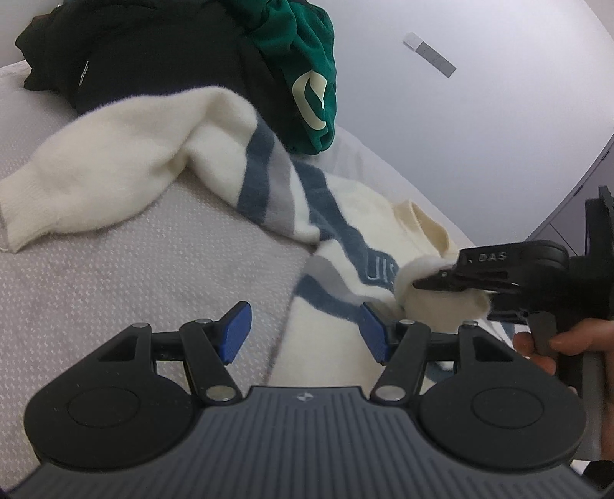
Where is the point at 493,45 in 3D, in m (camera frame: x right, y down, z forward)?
(1.161, -1.230, 1.117)

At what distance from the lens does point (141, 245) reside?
0.738 ft

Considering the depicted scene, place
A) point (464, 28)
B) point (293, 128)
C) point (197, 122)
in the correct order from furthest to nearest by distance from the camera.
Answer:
1. point (464, 28)
2. point (293, 128)
3. point (197, 122)

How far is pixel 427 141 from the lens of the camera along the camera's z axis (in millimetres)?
1587

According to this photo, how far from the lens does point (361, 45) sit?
139.1 centimetres

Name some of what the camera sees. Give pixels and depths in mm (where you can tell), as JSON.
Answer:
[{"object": "green sweatshirt", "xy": [307, 57], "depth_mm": 339}, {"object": "black garment", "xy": [154, 57]}, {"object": "grey bed cover", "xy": [154, 276], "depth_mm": 213}, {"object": "cream sweater", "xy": [344, 204], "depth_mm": 440}, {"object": "fluffy cuff", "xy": [441, 307], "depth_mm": 243}, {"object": "grey cabinet", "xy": [576, 207]}]

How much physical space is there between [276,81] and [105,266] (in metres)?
0.351

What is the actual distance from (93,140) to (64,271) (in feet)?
0.394

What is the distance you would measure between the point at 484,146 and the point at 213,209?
71.55 inches

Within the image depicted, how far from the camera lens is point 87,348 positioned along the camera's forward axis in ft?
0.466

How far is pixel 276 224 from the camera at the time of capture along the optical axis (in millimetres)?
328

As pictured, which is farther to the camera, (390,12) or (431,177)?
(431,177)

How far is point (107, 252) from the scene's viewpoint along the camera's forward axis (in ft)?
0.654

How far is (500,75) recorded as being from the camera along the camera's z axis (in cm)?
120.7

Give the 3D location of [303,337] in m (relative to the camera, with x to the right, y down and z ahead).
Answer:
(-0.001, 0.080, 0.243)

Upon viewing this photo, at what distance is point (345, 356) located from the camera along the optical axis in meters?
0.251

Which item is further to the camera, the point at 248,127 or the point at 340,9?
the point at 340,9

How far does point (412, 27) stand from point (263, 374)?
1.877 m
